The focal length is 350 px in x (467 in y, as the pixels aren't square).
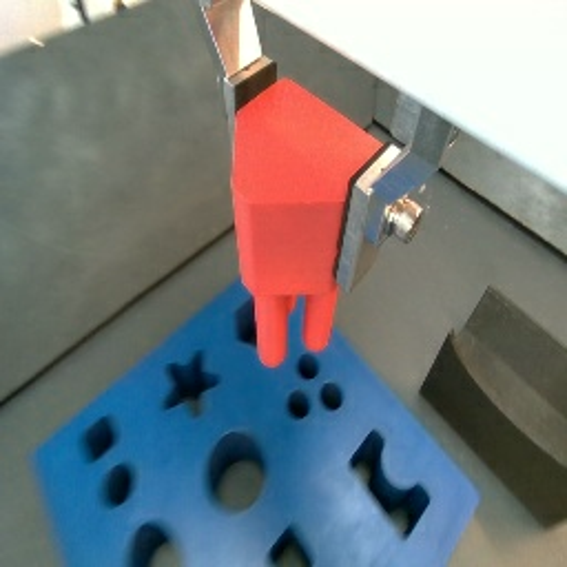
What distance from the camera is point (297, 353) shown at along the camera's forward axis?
0.947 ft

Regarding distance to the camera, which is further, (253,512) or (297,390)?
(297,390)

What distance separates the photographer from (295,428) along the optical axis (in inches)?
10.14

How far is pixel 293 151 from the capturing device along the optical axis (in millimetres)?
128

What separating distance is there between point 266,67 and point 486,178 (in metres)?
0.406

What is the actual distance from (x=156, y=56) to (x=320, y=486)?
36.2 centimetres

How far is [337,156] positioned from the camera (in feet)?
0.413

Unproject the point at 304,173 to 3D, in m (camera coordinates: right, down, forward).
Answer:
(0.010, -0.030, 0.122)

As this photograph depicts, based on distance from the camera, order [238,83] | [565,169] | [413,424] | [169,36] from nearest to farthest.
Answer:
[565,169] → [238,83] → [413,424] → [169,36]

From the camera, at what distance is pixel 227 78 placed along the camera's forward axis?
136mm

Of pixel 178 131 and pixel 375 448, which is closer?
pixel 375 448

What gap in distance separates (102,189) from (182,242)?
0.301 feet

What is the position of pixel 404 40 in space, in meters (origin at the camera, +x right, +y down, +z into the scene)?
(0.027, -0.039, 0.072)

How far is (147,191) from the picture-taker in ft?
1.236

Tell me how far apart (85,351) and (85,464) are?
0.126 meters

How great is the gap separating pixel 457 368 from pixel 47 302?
1.215 feet

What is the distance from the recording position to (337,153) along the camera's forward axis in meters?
0.127

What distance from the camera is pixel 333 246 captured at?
0.420ft

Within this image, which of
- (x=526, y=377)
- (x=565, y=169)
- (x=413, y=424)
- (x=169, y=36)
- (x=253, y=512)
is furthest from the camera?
(x=169, y=36)

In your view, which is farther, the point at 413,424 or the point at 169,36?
the point at 169,36

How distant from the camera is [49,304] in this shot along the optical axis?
0.332 meters

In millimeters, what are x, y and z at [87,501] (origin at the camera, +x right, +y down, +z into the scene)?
(-129, 110, 234)

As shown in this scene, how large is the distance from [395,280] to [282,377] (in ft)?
0.593
